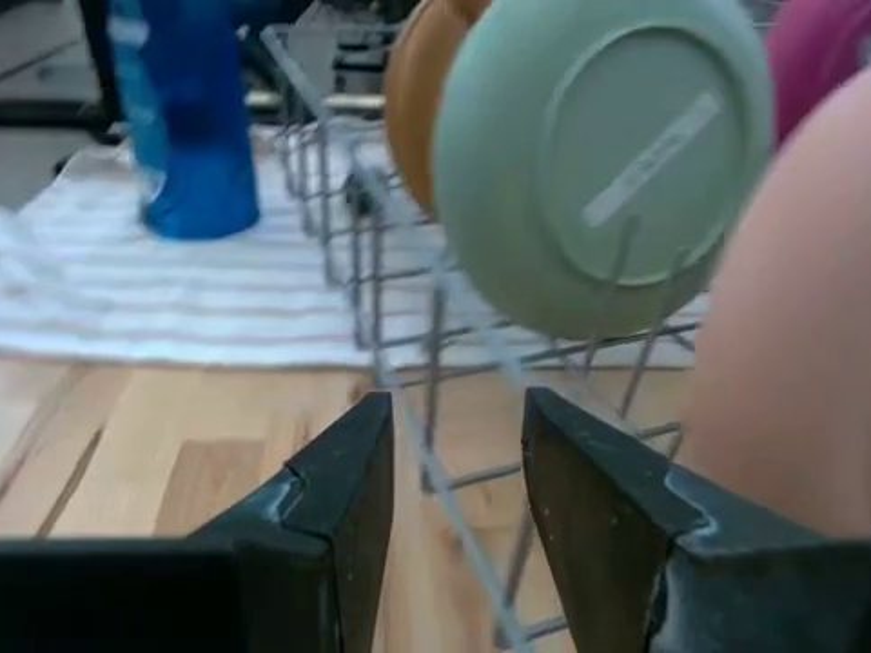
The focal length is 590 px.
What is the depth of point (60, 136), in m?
0.70
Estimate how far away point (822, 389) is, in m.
0.15
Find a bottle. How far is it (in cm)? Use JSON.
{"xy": [173, 35], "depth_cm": 41.3}
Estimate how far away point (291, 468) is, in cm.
7.3
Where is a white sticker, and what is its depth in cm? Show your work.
Position in the image: (692, 120)
Edges: (588, 223), (716, 97)
Size in pixels = √((716 − 588)² + (223 − 97)²) = 180 px
Actual size ≈ 8.7 cm
Distance = focal length × actual size ÷ size in pixels = 590 × 8.7 ÷ 180 = 28.5 cm
